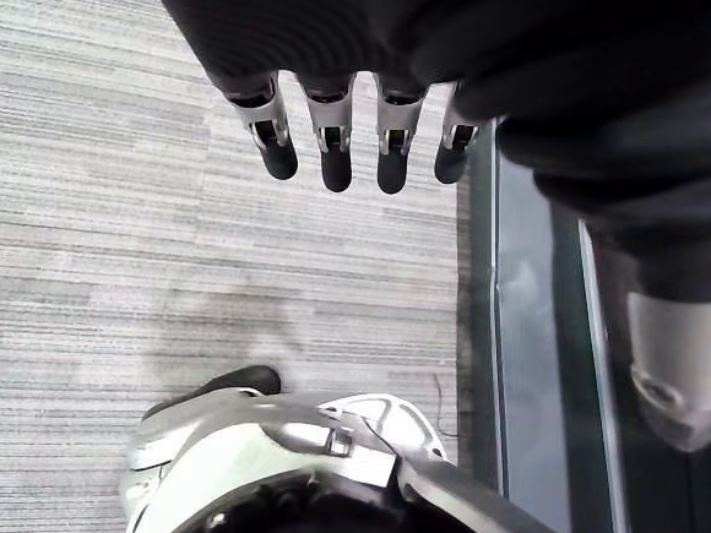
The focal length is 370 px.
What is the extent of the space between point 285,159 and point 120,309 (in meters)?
0.510

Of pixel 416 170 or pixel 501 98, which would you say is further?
pixel 416 170

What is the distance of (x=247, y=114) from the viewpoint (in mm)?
128

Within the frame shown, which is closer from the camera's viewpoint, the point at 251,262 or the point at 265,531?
the point at 265,531

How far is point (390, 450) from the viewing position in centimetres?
12.9

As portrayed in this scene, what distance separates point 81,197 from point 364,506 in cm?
63.6

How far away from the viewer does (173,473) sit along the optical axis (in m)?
0.143

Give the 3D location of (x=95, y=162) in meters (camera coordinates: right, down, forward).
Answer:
(-0.388, -0.156, 0.585)

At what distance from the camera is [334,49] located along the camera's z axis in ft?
0.253

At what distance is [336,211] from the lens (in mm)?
641

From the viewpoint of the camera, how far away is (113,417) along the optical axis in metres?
0.526

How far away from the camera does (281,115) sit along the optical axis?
0.137 meters

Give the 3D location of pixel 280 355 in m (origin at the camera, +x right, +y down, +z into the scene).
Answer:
(-0.116, 0.139, 0.585)

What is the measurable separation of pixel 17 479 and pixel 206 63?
0.647 m

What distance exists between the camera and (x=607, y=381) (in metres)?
0.531

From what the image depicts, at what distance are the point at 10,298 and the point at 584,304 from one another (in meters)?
0.820

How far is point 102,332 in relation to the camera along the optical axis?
545 millimetres

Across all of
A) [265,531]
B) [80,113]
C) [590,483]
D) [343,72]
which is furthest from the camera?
[80,113]

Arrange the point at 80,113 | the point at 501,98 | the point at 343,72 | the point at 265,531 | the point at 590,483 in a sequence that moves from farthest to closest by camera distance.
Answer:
1. the point at 80,113
2. the point at 590,483
3. the point at 265,531
4. the point at 343,72
5. the point at 501,98

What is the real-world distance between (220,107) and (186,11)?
63.1cm

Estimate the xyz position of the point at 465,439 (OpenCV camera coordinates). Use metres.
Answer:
(0.186, 0.290, 0.609)

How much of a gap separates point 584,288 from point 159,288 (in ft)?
2.114
